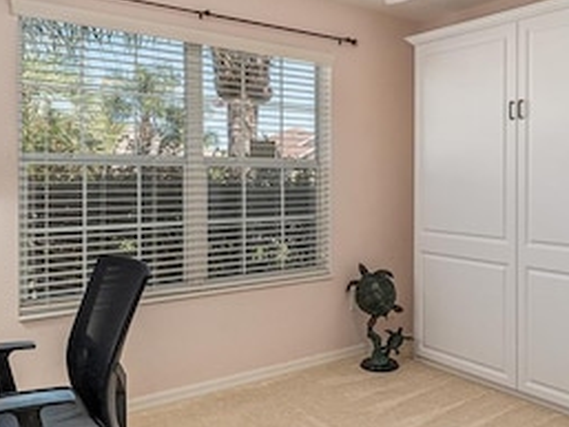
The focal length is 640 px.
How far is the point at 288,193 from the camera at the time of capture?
13.5ft

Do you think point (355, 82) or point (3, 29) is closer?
point (3, 29)

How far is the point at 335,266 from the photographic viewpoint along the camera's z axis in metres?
4.28

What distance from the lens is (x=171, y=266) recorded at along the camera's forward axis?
3.70 meters

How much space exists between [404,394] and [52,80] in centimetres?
253

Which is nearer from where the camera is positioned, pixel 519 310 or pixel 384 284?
pixel 519 310

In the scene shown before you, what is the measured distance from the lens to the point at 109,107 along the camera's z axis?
136 inches

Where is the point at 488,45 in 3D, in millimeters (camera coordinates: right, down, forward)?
(1203, -989, 3576)

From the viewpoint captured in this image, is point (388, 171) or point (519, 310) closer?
point (519, 310)

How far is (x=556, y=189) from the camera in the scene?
3261mm

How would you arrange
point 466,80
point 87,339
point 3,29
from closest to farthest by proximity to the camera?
point 87,339 < point 3,29 < point 466,80

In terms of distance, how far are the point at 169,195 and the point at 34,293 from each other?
2.73 feet

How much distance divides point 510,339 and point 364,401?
905 millimetres

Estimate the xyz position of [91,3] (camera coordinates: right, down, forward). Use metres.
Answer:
(-0.96, -1.08, 3.34)

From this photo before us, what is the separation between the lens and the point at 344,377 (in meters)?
4.01

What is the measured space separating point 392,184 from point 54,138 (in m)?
2.28

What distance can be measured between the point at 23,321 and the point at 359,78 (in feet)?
8.21

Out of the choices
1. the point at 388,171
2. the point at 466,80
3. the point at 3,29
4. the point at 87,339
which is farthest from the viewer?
the point at 388,171

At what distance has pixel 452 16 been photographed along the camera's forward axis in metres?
4.47

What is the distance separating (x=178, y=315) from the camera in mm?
3695

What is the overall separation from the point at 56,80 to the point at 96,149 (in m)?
0.39

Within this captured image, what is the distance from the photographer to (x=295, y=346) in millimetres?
4138

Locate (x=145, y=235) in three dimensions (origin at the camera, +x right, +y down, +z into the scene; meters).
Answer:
(-0.73, 0.11, 3.60)
